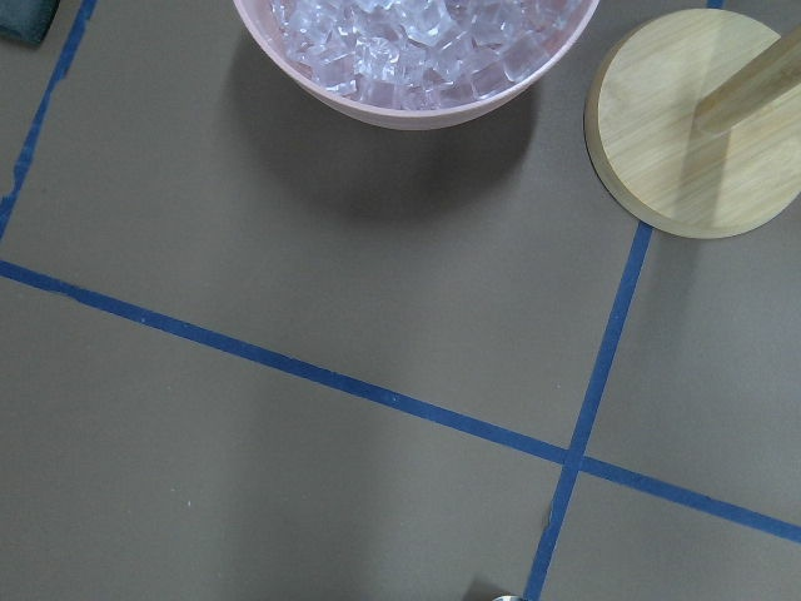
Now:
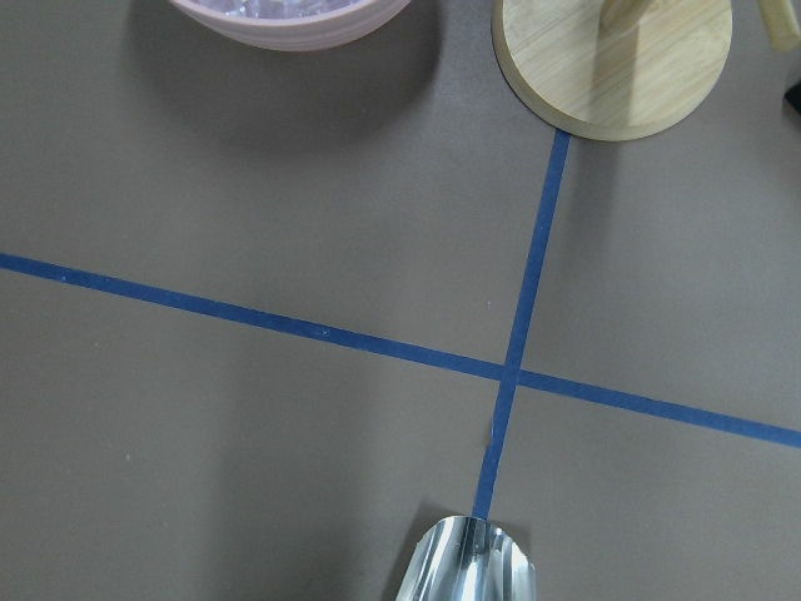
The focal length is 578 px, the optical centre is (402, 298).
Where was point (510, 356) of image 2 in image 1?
[574, 441]
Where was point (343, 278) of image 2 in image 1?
[417, 347]
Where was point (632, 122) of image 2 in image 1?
[717, 223]
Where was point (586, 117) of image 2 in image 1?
[672, 214]
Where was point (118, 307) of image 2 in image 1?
[193, 353]
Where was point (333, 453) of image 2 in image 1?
[391, 521]
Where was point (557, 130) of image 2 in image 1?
[640, 222]
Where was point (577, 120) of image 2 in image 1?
[662, 216]
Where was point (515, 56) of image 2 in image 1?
[606, 148]
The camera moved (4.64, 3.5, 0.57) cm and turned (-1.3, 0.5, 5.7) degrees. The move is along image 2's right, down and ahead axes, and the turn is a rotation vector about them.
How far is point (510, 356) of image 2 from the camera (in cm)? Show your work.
Match in image 1: (574, 441)
Lens distortion: small
With the camera's turn undone = (574, 441) rotated by (1.3, -0.5, -5.7) degrees = (580, 409)
Parallax in x = 580 - 510 = 70 px
Pixels from centre = 580 - 402 = 178 px
Depth = (focal length * move right - pixels from centre * move ahead) / parallax = (578 * 4.64 - 178 * 0.57) / 70 = (2681.92 - 101.46) / 70 = 2580.46 / 70 = 36.9 cm
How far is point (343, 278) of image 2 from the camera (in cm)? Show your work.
Match in image 1: (417, 347)
Lens distortion: small
With the camera's turn undone = (417, 347) rotated by (1.3, -0.5, -5.7) degrees = (416, 332)
Parallax in x = 416 - 343 = 73 px
Pixels from centre = 416 - 402 = 14 px
Depth = (focal length * move right - pixels from centre * move ahead) / parallax = (578 * 4.64 - 14 * 0.57) / 73 = (2681.92 - 7.98) / 73 = 2673.94 / 73 = 36.6 cm
